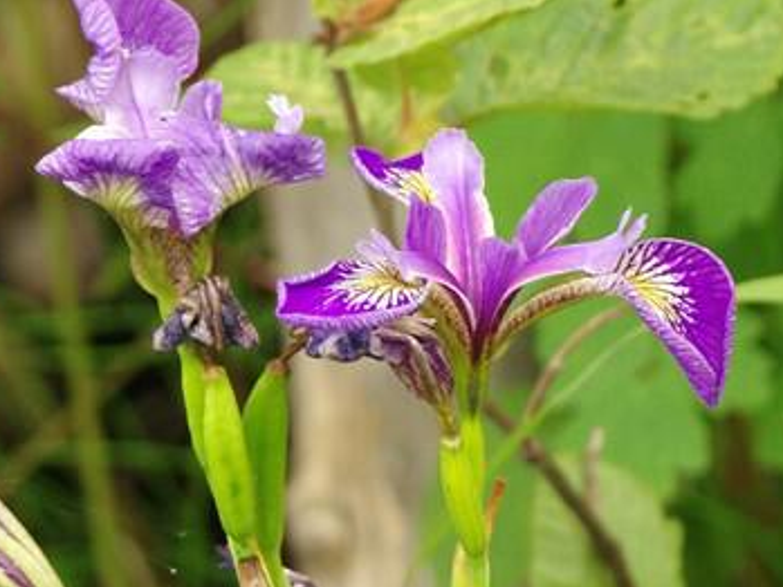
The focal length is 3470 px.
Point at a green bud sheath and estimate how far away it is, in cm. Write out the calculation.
Pixel: (270, 453)
Endpoints: (270, 364), (272, 558)
Size in the image = √((272 − 270)² + (558 − 364)²) = 194 px
Real size ≈ 3.1 cm
Depth = focal length × real size / size in the image = 3470 × 3.1 / 194 = 55.4 cm
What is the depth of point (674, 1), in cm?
68.6
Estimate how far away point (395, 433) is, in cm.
93.2
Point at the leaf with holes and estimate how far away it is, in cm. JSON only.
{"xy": [636, 41], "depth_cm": 68.6}
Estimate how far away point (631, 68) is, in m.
0.68
